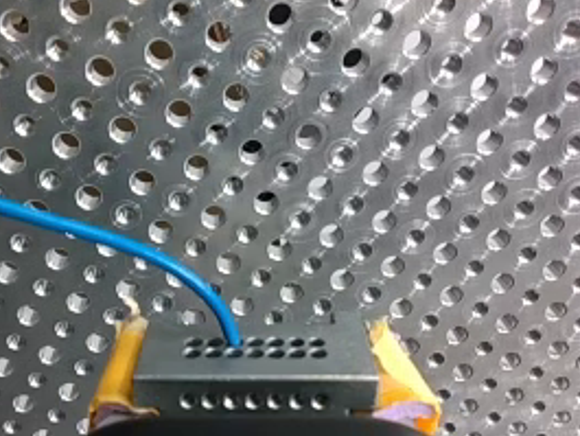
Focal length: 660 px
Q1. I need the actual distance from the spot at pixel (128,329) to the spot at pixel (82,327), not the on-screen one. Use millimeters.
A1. about 142 mm

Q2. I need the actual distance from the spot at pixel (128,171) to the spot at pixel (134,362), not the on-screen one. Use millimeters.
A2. about 123 mm

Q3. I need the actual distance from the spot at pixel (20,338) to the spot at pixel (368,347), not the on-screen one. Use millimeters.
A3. about 189 mm

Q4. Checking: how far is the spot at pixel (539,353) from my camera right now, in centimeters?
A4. about 28.4 cm

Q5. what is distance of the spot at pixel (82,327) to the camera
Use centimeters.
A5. about 25.3 cm

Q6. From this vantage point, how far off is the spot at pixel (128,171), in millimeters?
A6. about 228 mm

